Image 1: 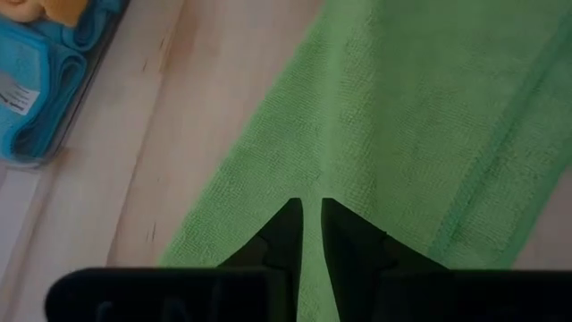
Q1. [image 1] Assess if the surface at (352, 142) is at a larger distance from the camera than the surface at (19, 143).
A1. no

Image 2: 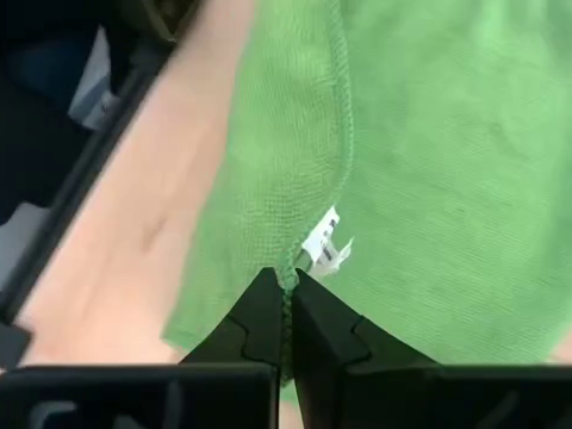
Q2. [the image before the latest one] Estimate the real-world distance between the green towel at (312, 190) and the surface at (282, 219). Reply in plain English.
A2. The distance is about 7.2 cm.

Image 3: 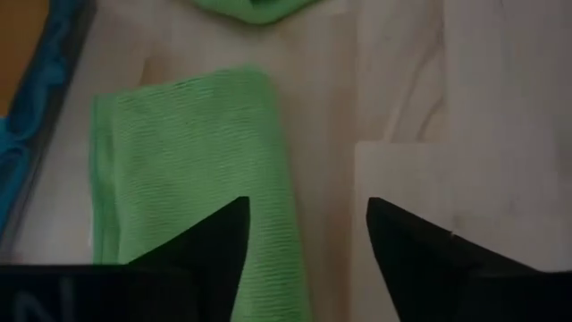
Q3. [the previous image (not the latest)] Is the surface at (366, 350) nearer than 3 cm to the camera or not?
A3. no

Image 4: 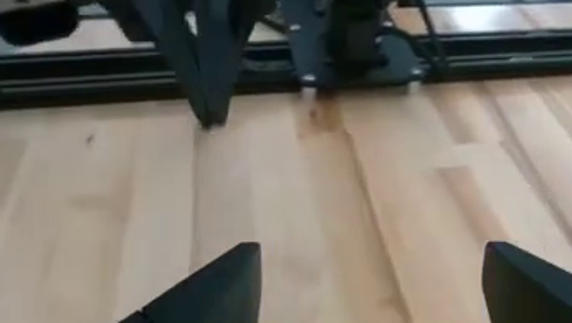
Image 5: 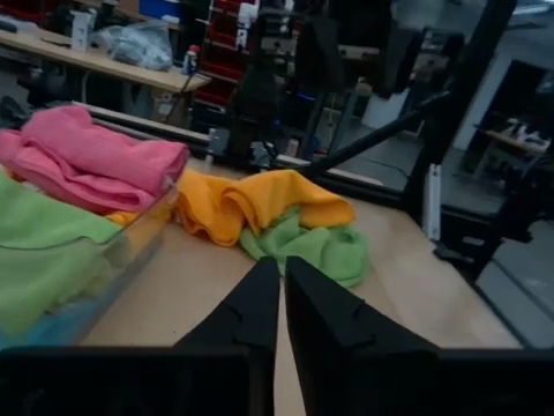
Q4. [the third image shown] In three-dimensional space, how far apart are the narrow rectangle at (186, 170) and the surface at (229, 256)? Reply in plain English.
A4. The distance is about 8.3 cm.

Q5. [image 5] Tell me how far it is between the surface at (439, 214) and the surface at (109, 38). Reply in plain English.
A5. Looks like 218.6 cm.

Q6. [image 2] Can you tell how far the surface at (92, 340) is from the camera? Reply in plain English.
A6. Roughly 23.3 cm from the viewpoint.

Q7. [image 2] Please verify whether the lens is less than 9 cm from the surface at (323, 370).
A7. yes

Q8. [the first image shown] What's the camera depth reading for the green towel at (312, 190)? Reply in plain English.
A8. I'd say 15.4 cm.

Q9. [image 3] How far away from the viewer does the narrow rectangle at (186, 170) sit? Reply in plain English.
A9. Roughly 15.0 cm.

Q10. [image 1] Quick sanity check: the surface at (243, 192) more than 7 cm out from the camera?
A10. yes

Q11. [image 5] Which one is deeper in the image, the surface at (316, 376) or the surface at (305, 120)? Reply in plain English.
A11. Farther: the surface at (305, 120)

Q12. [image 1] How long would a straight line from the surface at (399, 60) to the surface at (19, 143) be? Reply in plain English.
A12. 27.0 cm or so.

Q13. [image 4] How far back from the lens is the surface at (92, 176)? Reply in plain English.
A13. It's about 44.9 cm away.

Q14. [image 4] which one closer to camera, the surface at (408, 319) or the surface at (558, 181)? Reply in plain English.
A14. The surface at (408, 319), I think.

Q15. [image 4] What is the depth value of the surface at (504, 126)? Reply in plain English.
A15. 49.8 cm.

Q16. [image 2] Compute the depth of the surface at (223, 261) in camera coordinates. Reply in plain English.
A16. The depth is 23.4 cm.

